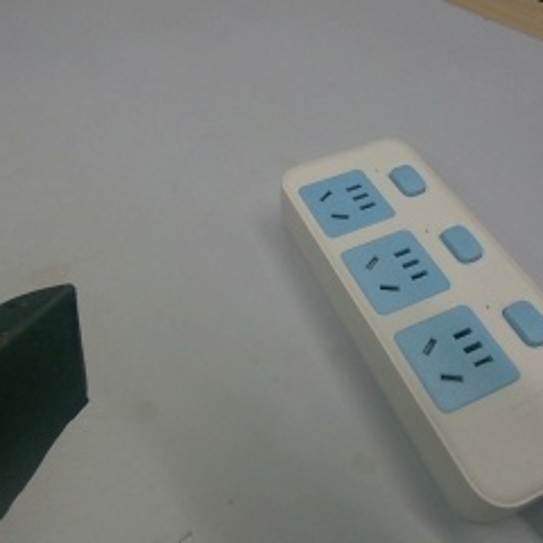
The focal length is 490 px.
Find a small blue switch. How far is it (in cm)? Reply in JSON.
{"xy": [532, 329], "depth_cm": 18.2}
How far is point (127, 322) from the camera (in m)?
0.22
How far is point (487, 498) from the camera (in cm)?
15.2
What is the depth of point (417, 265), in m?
0.20
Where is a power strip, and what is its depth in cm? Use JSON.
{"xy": [455, 329], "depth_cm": 18.5}
